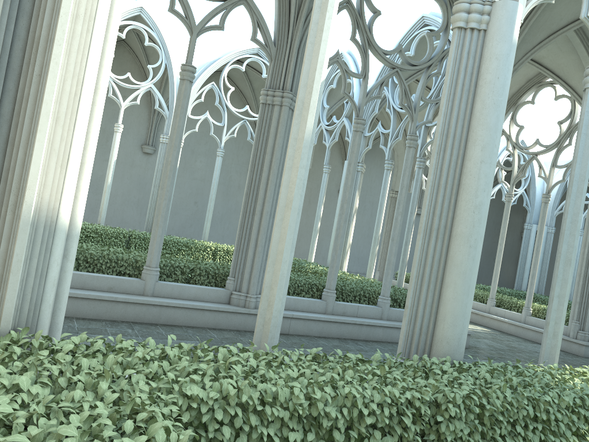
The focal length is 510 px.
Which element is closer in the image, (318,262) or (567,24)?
(567,24)

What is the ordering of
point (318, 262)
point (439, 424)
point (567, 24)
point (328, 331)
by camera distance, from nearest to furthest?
point (439, 424) → point (328, 331) → point (567, 24) → point (318, 262)

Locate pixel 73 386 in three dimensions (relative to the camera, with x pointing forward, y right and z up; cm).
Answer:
(245, -106, -79)

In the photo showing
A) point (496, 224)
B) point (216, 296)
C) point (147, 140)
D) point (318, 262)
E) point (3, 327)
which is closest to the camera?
point (3, 327)

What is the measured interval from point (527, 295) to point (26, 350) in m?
14.2

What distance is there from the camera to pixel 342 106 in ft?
72.5

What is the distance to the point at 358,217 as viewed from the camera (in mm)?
24730

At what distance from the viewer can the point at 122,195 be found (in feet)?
65.2

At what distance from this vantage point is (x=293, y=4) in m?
8.61

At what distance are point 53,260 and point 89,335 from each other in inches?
146

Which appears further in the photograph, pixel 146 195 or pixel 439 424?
pixel 146 195

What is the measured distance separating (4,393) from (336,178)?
22.3 meters

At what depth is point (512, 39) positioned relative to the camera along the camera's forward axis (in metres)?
4.45

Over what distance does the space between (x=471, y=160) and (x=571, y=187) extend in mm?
1726

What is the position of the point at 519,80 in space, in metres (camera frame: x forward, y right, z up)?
(15.51, 6.85, 4.28)

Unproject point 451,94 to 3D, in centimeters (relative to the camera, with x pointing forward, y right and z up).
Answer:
(457, 141, 114)

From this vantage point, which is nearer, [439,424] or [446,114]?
[439,424]

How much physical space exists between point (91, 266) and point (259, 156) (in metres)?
3.23

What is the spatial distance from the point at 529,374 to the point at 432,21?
1062 cm

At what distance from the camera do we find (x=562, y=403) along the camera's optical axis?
385cm

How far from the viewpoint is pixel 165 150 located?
53.4ft

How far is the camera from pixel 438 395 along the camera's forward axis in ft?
11.0

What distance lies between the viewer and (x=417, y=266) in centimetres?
455
